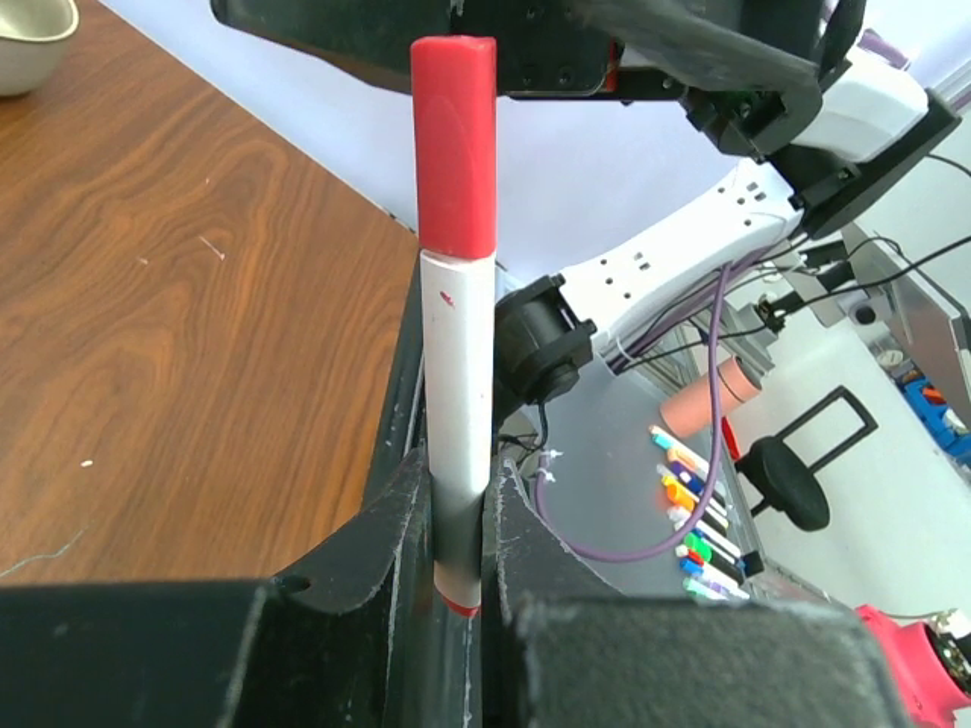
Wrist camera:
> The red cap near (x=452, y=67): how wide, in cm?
1.1 cm
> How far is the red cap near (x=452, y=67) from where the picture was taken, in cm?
7.7 cm
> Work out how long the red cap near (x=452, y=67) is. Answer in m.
0.029 m
